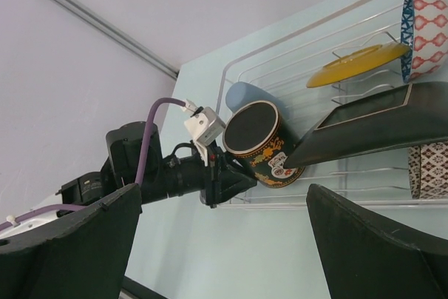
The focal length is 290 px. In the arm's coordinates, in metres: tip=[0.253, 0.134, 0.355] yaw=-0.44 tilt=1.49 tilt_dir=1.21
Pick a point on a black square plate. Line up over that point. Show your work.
Black square plate: pixel (386, 124)
Where the gripper would land: (410, 274)
Gap right in the image ≈ 0.055 m, after correcting for the viewing angle (in raw pixels, the point is left of the landing spot)
Gap up in the image ≈ 0.115 m
Image right, in the arm's axes = (cos(yaw), sin(yaw)) = (cos(-0.44), sin(-0.44)) = (0.905, -0.426)
Image up, in the arm's axes = (-sin(yaw), cos(yaw)) = (0.426, 0.905)
Move = gap right × image right + gap up × image up = 0.055 × (0.905, -0.426) + 0.115 × (0.426, 0.905) = (0.099, 0.081) m
Target = tip + move = (0.253, 0.134) + (0.099, 0.081) = (0.352, 0.215) m
Distance to move = √(0.099² + 0.081²) = 0.128 m
Lined up before the move (within 0.02 m)? 0.128 ≥ 0.02, so no
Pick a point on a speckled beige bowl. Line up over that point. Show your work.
Speckled beige bowl: pixel (432, 169)
Where the gripper would land: (410, 274)
Gap right in the image ≈ 0.074 m
Gap up in the image ≈ 0.070 m
Image right, in the arm's axes = (cos(yaw), sin(yaw)) = (cos(-0.44), sin(-0.44)) = (0.905, -0.426)
Image up, in the arm's axes = (-sin(yaw), cos(yaw)) = (0.426, 0.905)
Move = gap right × image right + gap up × image up = 0.074 × (0.905, -0.426) + 0.070 × (0.426, 0.905) = (0.097, 0.032) m
Target = tip + move = (0.253, 0.134) + (0.097, 0.032) = (0.350, 0.166) m
Distance to move = √(0.097² + 0.032²) = 0.102 m
Lined up before the move (within 0.02 m)? 0.102 ≥ 0.02, so no
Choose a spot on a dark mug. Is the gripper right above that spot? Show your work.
Dark mug: pixel (263, 143)
Where the gripper would land: (410, 274)
Gap right in the image ≈ -0.096 m
Gap up in the image ≈ 0.166 m
Image right, in the arm's axes = (cos(yaw), sin(yaw)) = (cos(-0.44), sin(-0.44)) = (0.905, -0.426)
Image up, in the arm's axes = (-sin(yaw), cos(yaw)) = (0.426, 0.905)
Move = gap right × image right + gap up × image up = -0.096 × (0.905, -0.426) + 0.166 × (0.426, 0.905) = (-0.016, 0.191) m
Target = tip + move = (0.253, 0.134) + (-0.016, 0.191) = (0.237, 0.325) m
Distance to move = √((-0.016)² + 0.191²) = 0.192 m
Lined up (within 0.02 m)? 0.192 ≥ 0.02, so no
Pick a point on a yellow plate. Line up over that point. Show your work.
Yellow plate: pixel (355, 56)
Where the gripper would land: (410, 274)
Gap right in the image ≈ 0.044 m, after correcting for the viewing angle (in raw pixels, the point is left of the landing spot)
Gap up in the image ≈ 0.270 m
Image right, in the arm's axes = (cos(yaw), sin(yaw)) = (cos(-0.44), sin(-0.44)) = (0.905, -0.426)
Image up, in the arm's axes = (-sin(yaw), cos(yaw)) = (0.426, 0.905)
Move = gap right × image right + gap up × image up = 0.044 × (0.905, -0.426) + 0.270 × (0.426, 0.905) = (0.155, 0.226) m
Target = tip + move = (0.253, 0.134) + (0.155, 0.226) = (0.408, 0.360) m
Distance to move = √(0.155² + 0.226²) = 0.274 m
Lined up before the move (within 0.02 m)? 0.274 ≥ 0.02, so no
